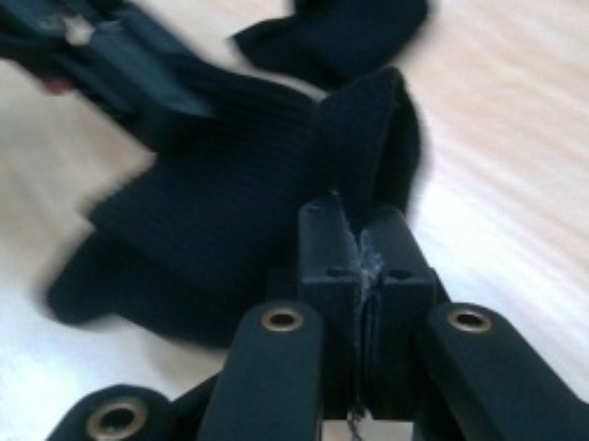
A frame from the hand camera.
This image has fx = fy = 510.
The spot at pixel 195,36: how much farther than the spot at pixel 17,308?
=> about 9.3 cm
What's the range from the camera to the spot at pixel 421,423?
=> about 7.6 cm
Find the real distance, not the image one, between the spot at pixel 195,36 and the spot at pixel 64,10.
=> about 16.2 cm
